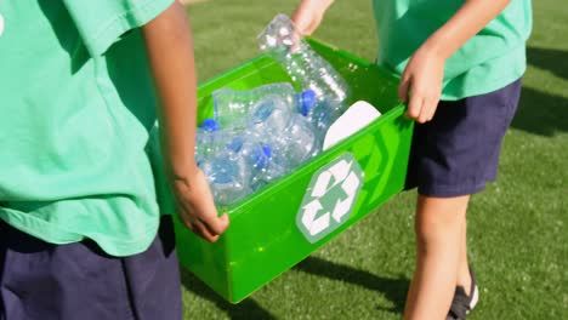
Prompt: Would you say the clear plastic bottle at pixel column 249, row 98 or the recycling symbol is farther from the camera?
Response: the clear plastic bottle

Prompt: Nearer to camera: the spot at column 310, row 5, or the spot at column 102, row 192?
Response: the spot at column 102, row 192

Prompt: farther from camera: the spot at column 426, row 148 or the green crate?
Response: the spot at column 426, row 148

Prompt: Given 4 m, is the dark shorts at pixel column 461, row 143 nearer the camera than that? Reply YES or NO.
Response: YES

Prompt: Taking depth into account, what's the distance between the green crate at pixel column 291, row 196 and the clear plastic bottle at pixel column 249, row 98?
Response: 0.40 m

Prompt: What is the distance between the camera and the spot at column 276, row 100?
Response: 2.04 m

